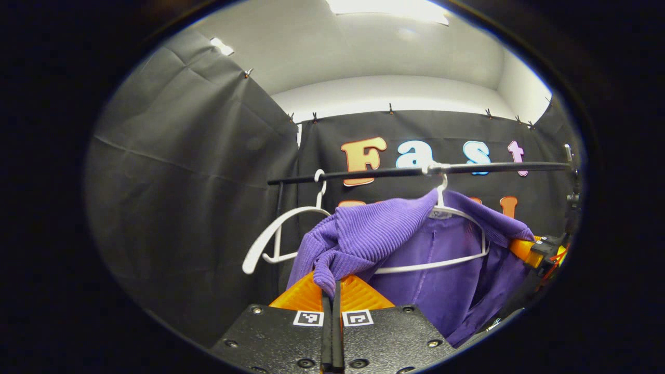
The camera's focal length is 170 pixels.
1. If I'm looking through this camera, how far away is pixel (212, 154) in mm? Roughly is fine.
452 mm
2. Measured from the camera, is the black rail at pixel (415, 170) farther than pixel (348, 185)? True or false?
false
3. Okay, how far behind pixel (408, 132) does pixel (303, 159) sit in mm? Roughly is fine.
160 mm
4. Is pixel (365, 99) nearer than 4000 mm to the camera or not? True or false?
true
